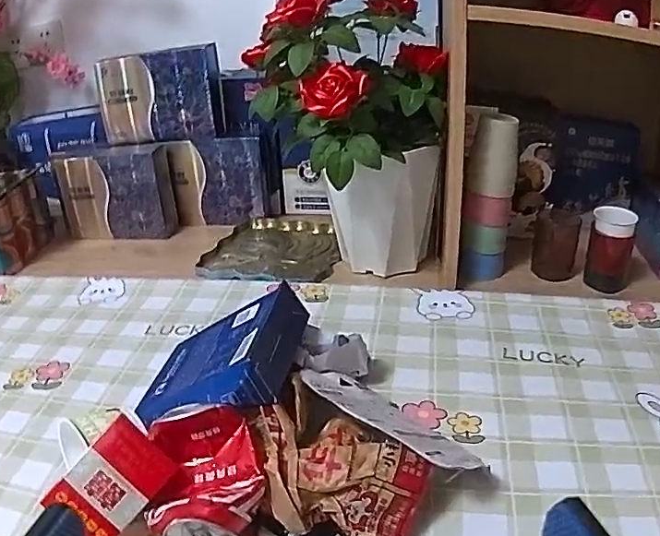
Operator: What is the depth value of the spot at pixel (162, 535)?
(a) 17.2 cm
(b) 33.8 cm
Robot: (b)
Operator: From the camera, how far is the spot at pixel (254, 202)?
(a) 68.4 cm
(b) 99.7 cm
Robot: (b)
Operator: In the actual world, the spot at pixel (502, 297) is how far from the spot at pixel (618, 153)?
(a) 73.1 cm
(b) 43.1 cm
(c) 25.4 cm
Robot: (b)
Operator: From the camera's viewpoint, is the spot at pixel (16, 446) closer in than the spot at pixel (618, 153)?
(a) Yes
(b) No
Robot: (a)
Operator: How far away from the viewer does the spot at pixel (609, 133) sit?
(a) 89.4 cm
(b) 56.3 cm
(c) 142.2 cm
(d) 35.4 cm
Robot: (a)
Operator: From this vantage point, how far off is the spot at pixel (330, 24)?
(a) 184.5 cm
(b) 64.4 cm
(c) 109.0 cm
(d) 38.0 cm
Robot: (b)
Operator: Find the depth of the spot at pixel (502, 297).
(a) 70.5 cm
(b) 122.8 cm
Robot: (a)
